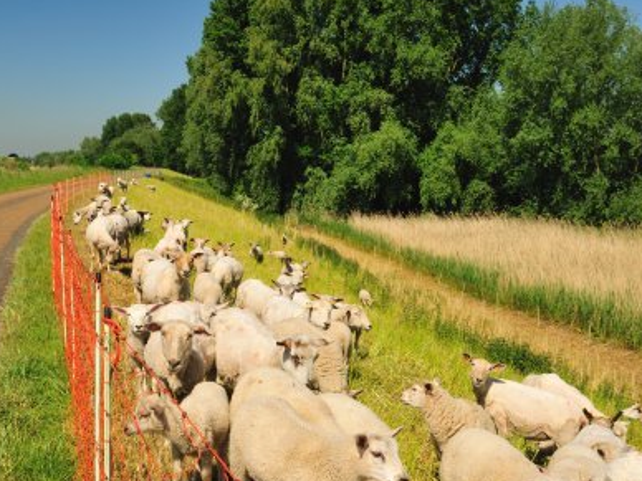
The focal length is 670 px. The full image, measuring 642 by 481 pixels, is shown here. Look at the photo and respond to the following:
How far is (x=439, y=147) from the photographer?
128 feet

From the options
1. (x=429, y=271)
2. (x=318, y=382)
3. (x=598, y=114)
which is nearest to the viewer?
(x=318, y=382)

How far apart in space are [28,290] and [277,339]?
20.9 feet

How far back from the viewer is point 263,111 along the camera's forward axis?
129ft

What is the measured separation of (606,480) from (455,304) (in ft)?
40.7

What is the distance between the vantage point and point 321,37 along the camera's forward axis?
133 feet

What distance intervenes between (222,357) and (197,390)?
4.32 feet

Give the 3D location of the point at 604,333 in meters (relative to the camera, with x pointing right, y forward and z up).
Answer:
(6.32, 15.20, -2.10)

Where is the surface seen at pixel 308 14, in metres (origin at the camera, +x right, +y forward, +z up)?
(-0.81, 40.19, 13.12)

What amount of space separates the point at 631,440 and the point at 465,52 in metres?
37.8

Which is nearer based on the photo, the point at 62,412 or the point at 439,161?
the point at 62,412

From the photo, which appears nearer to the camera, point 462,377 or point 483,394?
point 483,394

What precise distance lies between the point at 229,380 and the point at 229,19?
40.4 m

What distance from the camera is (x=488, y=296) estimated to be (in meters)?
18.7

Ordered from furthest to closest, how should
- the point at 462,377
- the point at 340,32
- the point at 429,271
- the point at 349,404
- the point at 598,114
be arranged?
1. the point at 340,32
2. the point at 598,114
3. the point at 429,271
4. the point at 462,377
5. the point at 349,404

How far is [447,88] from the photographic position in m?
41.2

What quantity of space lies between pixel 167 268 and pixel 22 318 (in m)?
2.31

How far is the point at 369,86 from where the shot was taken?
130 feet

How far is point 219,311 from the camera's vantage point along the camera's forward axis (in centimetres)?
843

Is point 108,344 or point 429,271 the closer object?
point 108,344

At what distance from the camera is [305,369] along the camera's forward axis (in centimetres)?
733

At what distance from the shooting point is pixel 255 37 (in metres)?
39.1

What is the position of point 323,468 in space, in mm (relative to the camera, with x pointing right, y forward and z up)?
(15, 4651, -1631)
